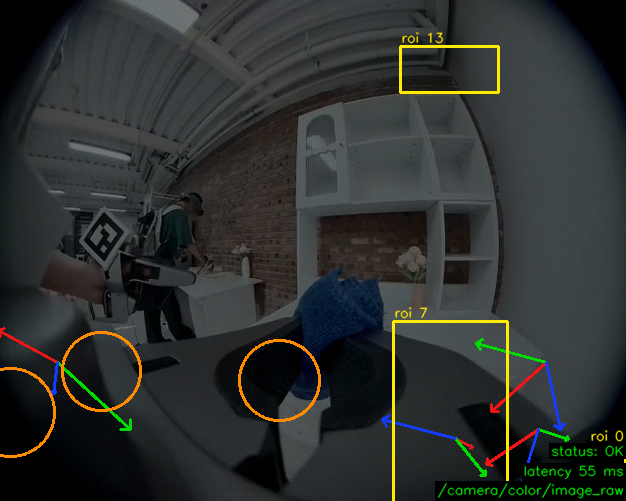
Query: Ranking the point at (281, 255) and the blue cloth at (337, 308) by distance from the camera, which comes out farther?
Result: The point at (281, 255).
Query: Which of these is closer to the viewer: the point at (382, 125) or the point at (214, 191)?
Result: The point at (382, 125).
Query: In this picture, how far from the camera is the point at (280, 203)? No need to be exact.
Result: 49 inches.
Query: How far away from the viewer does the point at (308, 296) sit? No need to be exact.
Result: 3 inches.
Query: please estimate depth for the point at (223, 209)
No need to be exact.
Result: 64 inches.
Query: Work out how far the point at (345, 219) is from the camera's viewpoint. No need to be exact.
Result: 40 inches.
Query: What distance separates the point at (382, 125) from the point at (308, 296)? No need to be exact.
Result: 47 inches.
